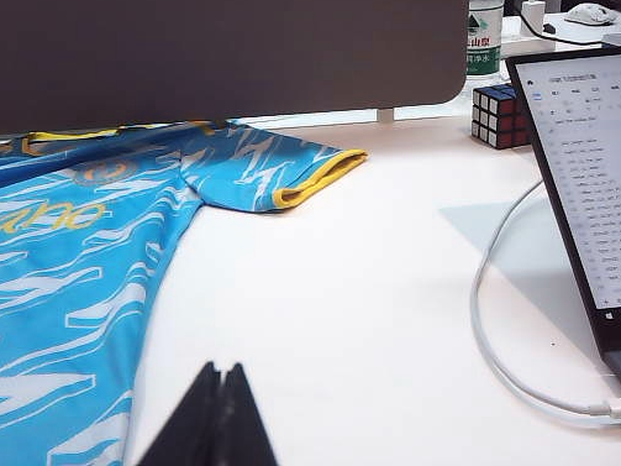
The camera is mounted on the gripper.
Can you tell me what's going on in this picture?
A blue and white patterned shirt is spread on a white table, with an open laptop, a white cable and a puzzle cube on the right and a dark gripper at the bottom.

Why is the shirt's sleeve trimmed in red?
It's not red; the trim is yellow.

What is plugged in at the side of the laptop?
A white cable.

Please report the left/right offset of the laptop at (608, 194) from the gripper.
right 0.213 metres

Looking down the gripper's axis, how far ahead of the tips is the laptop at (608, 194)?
0.241 metres

